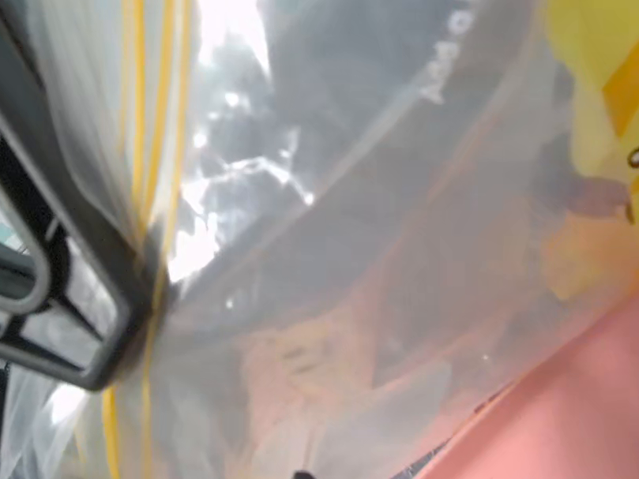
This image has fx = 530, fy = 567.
1. I'm checking: point x=89, y=322 further than 5 centimetres from the camera? True or false?
true
2. how far away is point x=622, y=321 from the camera in this shot
Tell me briefly.
Approximately 21.4 centimetres.
3. how far away is point x=530, y=423 from point x=89, y=322
Tell me briefly.
The distance is about 18.1 centimetres.
4. Please tell me the depth of point x=594, y=435 as seen from the camera. Tell me briefly.
The depth is 20.2 centimetres.
5. What is the depth value of point x=80, y=233? Tell me briefly.
The depth is 6.4 centimetres.
6. How distant is point x=594, y=435 from point x=80, y=233? Tell me briefly.
Somewhere around 18.9 centimetres.
7. How far are point x=554, y=416 and point x=483, y=434 from each other? Tell me briefly.
The distance is about 2.3 centimetres.
